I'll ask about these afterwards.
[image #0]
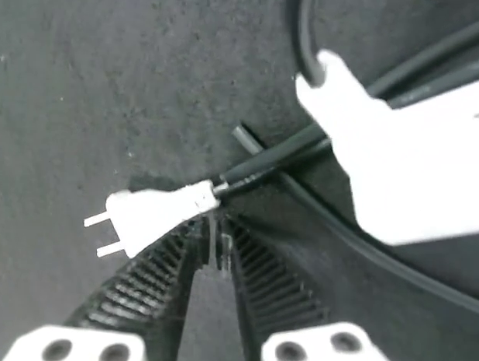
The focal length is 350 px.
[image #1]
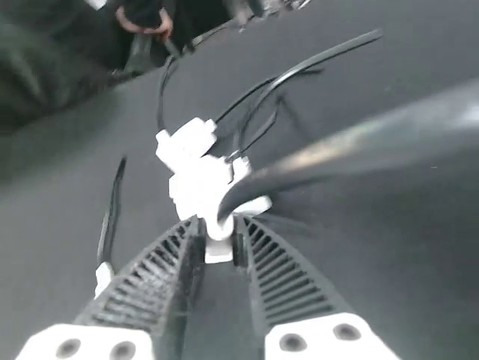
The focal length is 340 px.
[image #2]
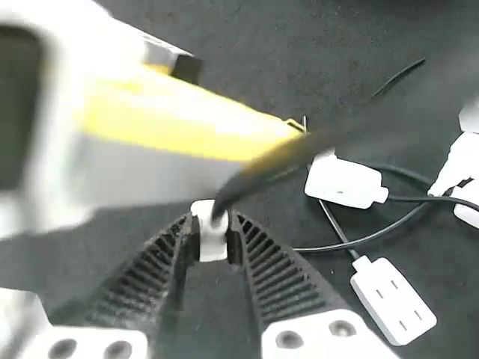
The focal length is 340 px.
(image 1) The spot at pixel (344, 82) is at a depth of 316 millimeters.
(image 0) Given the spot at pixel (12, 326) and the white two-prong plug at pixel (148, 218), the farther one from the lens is the spot at pixel (12, 326).
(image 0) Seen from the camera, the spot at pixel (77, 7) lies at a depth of 124 millimeters.
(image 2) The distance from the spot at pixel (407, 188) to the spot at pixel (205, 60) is 217 millimeters.
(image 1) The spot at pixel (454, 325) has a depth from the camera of 198 millimeters.
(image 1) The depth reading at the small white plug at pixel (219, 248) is 132 millimeters.
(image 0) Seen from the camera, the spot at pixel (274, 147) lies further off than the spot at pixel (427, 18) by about 22 millimeters.
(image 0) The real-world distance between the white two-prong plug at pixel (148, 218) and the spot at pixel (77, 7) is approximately 79 millimeters.
